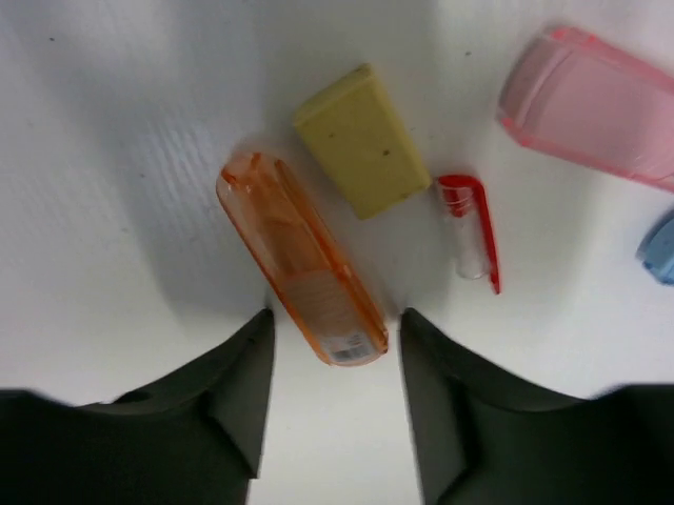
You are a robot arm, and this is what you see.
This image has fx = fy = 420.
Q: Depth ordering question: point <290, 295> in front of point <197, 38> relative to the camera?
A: no
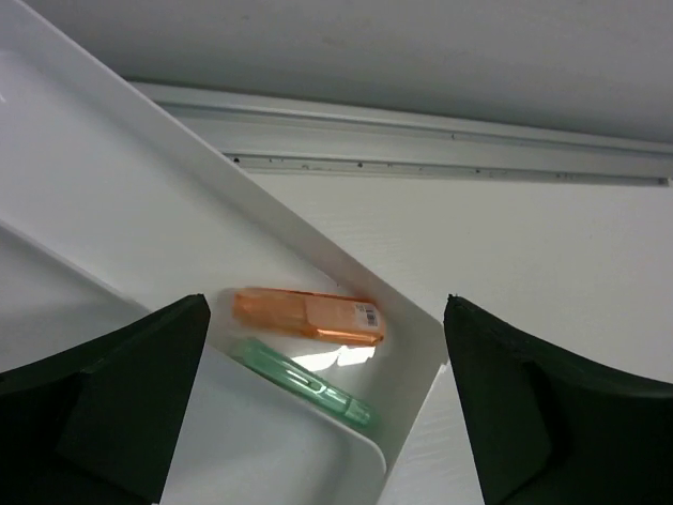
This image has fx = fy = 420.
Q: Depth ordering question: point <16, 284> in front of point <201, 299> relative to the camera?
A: no
